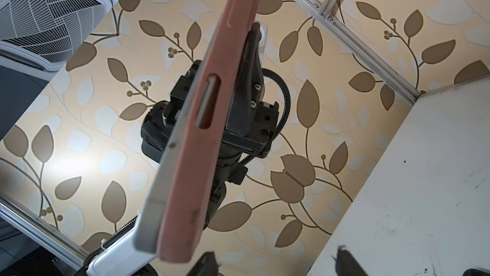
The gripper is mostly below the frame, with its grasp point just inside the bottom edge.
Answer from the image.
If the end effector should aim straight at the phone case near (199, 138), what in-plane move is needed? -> Left by 2.8 centimetres, then up by 5.1 centimetres.
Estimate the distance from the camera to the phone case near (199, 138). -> 8.3 centimetres.
